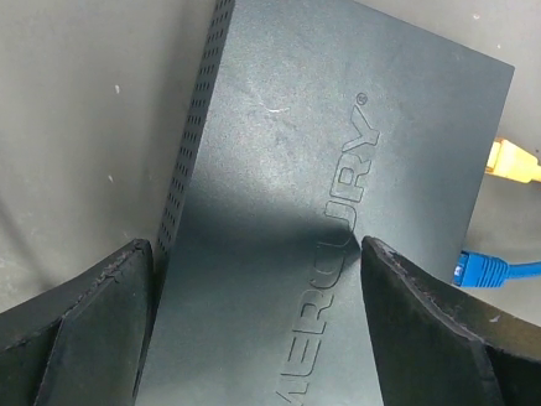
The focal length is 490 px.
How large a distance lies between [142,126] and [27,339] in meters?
0.091

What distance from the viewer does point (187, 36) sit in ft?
0.490

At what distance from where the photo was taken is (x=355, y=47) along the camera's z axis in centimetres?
13.9

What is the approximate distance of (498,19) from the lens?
0.186m

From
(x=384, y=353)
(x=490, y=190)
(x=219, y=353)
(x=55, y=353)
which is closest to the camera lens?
(x=55, y=353)

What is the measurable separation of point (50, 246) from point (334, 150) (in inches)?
3.64

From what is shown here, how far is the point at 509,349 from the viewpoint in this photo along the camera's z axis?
68mm

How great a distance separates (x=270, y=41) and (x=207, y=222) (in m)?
0.053

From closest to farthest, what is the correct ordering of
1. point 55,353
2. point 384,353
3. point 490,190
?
1. point 55,353
2. point 384,353
3. point 490,190

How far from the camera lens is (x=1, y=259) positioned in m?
0.144

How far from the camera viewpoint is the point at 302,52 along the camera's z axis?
134 millimetres

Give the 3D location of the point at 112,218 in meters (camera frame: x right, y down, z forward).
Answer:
(-0.051, 0.005, 0.153)

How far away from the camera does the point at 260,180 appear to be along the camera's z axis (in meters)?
0.138

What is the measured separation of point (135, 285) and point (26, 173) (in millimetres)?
50

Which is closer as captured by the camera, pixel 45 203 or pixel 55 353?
pixel 55 353

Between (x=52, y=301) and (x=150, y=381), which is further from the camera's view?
(x=150, y=381)

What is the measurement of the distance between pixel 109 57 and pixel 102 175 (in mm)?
36

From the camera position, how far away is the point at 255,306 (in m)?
0.144

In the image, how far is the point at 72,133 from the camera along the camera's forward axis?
0.471 ft

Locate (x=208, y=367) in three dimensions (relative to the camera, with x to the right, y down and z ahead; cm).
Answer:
(-1.8, 4.8, 14.4)

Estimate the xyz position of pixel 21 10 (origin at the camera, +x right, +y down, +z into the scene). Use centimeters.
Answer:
(-7.1, -5.5, 13.3)

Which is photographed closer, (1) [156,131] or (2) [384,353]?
(2) [384,353]

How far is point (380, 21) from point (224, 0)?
4.6cm
